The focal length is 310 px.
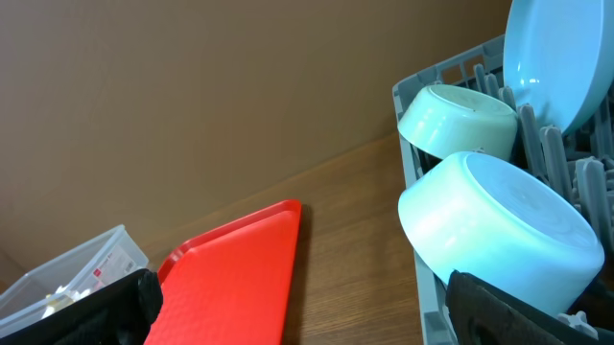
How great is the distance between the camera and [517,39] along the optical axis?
370 mm

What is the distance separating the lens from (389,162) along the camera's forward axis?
51.1cm

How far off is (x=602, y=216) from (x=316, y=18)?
45.7cm

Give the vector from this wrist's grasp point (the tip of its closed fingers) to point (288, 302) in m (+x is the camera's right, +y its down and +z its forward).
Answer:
(-0.018, 0.117, 0.265)

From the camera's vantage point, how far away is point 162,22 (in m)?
0.535

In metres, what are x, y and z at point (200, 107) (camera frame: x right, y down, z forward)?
(-0.199, -0.123, 0.601)

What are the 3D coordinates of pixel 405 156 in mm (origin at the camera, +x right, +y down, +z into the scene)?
(98, -14, 302)

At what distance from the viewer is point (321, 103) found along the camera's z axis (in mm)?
581

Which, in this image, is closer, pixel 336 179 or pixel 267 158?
pixel 336 179

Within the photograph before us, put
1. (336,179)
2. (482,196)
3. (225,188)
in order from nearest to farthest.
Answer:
(482,196), (336,179), (225,188)

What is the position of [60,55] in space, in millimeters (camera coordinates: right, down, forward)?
(-453, -217, 573)

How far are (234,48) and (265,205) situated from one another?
293 millimetres

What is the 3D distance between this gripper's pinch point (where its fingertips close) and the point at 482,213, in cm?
11.7

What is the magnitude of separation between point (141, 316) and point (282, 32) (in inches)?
20.65

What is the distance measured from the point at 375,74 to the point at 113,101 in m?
0.505

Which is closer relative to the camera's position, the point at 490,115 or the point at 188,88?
the point at 490,115

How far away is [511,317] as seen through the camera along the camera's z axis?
68 mm

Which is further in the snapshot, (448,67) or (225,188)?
(225,188)

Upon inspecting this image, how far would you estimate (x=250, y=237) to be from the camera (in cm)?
52.8

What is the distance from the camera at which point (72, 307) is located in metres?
0.065

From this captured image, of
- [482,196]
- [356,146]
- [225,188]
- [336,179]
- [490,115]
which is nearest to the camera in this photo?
[482,196]

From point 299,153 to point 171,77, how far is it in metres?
0.282

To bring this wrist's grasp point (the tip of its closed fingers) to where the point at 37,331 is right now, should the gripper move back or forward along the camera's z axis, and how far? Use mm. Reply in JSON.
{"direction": "back", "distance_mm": 38}

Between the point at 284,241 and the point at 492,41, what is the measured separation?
0.417 metres

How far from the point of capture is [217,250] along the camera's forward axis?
54.4 centimetres

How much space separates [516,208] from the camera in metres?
0.168

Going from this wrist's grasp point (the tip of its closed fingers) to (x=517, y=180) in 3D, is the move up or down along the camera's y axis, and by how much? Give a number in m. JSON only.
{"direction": "up", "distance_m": 0.029}
